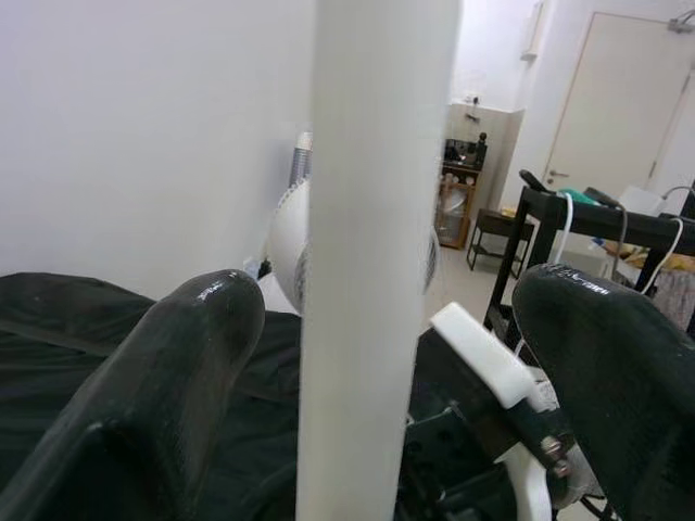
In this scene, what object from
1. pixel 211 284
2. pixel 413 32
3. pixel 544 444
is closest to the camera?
pixel 413 32

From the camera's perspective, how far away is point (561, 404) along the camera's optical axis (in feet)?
0.286

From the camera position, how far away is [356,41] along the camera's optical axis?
0.062 m

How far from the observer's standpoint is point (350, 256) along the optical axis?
0.232 feet

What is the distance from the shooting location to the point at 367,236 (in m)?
0.069

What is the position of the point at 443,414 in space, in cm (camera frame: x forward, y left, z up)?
(15.4, -3.3, -5.5)

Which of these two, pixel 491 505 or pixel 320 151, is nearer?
pixel 320 151

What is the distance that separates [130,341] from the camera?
6.6 centimetres

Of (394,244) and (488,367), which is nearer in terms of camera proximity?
(394,244)

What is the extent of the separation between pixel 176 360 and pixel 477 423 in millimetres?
117

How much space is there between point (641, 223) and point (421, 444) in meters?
1.068

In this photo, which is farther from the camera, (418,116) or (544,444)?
(544,444)

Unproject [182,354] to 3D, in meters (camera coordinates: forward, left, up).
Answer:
(0.066, 0.025, -0.014)

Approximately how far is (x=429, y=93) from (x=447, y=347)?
0.368 ft

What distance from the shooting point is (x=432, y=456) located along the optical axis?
6.26 inches

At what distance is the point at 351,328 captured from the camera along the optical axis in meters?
0.076

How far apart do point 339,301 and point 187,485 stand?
1.40 inches

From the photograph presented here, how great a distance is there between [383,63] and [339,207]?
22mm

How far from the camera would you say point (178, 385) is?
0.203 feet

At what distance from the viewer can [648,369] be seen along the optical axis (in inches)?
2.56

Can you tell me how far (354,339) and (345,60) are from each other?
45 mm

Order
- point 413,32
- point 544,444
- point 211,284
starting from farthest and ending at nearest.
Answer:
point 544,444 → point 211,284 → point 413,32

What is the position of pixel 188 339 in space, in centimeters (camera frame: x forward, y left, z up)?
(6.9, 2.5, -1.3)
